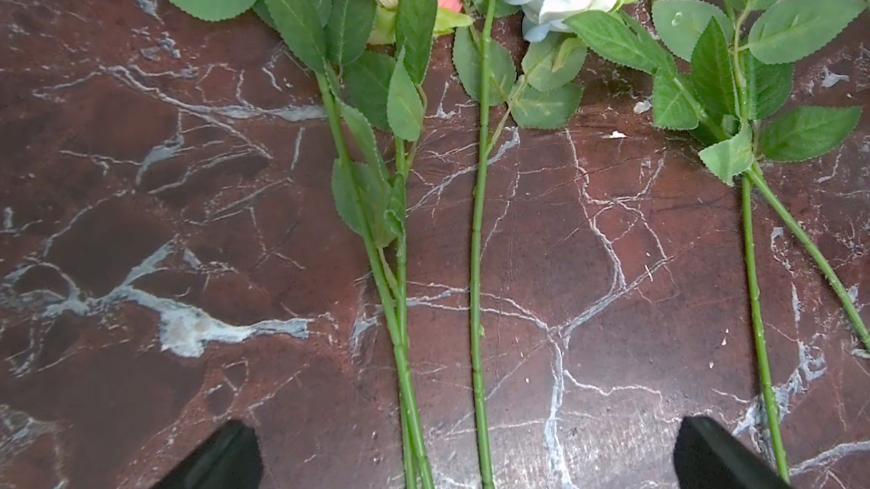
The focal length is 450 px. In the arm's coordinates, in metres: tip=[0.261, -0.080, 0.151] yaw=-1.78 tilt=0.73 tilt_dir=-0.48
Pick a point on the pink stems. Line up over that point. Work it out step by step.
Pink stems: at (399, 333)
Where the gripper would land: (407, 358)
Error right in the picture ~ -0.004 m
Error up in the picture ~ 0.010 m
Picture right, in the arm's axes = (cos(yaw), sin(yaw)) = (cos(-1.78), sin(-1.78)) = (-0.208, -0.978)
Picture up, in the arm's axes = (-sin(yaw), cos(yaw)) = (0.978, -0.208)
Move = error right * picture right + error up * picture up = -0.004 * (-0.208, -0.978) + 0.010 * (0.978, -0.208) = (0.011, 0.002) m
Goal = tip + move = (0.261, -0.080) + (0.011, 0.002) = (0.272, -0.078) m
Length of the move = sqrt(0.011**2 + 0.002**2) = 0.011 m
Lined up before moving (within 0.02 m)? 0.011 < 0.02, so yes
